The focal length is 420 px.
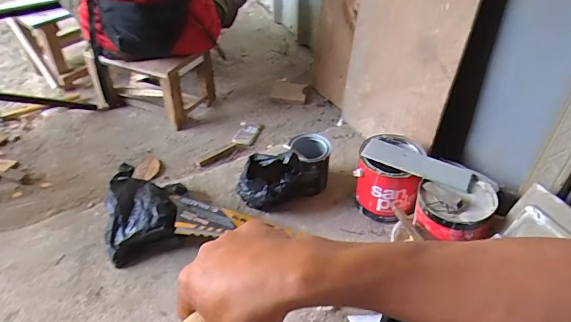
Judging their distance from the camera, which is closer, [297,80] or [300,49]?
[297,80]

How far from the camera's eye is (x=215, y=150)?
125.7 centimetres

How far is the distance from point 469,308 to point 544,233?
0.635 metres

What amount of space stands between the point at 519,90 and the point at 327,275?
40.57 inches

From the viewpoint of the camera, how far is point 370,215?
3.307ft

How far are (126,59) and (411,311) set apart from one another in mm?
1111

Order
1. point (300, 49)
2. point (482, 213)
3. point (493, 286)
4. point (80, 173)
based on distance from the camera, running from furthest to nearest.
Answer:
point (300, 49), point (80, 173), point (482, 213), point (493, 286)

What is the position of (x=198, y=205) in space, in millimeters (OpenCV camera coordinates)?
(-198, 102, 961)

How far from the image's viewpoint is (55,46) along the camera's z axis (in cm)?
142.3

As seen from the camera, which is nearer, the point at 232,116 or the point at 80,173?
the point at 80,173

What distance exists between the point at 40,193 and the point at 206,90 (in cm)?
57.6

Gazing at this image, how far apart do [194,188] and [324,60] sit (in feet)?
2.117

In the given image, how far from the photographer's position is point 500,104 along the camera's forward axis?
1.089 metres

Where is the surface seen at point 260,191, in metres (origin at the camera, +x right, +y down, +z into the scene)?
(-0.056, 0.070, 0.960)

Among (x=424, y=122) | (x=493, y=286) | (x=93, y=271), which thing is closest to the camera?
(x=493, y=286)

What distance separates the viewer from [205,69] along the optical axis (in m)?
1.340

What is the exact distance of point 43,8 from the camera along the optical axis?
4.519 ft

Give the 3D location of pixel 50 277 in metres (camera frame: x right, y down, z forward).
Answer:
(-0.498, 0.247, 0.898)

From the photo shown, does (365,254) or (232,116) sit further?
(232,116)

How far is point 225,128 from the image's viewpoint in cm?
132.5

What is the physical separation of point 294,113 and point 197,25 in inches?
16.20

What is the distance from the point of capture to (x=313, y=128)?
4.435ft

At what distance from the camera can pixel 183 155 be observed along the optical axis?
124.4cm
